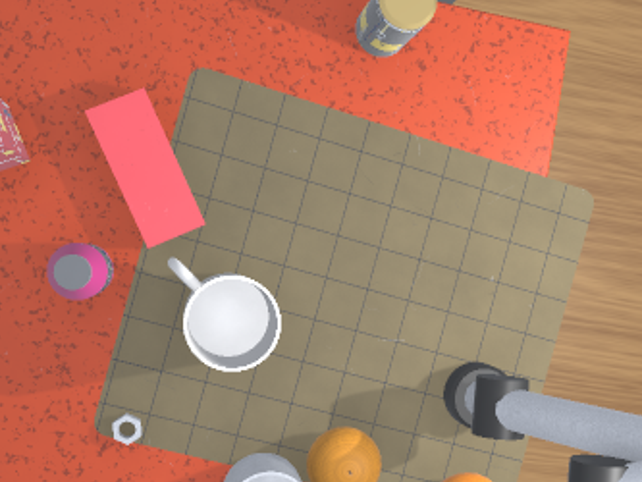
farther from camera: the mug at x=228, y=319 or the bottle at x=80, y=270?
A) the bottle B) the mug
B
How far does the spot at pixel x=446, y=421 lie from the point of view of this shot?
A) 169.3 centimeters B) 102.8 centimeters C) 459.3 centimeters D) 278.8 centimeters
B
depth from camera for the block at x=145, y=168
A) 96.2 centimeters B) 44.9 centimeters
A
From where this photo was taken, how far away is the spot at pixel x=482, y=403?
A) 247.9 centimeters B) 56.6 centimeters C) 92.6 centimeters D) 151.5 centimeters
C
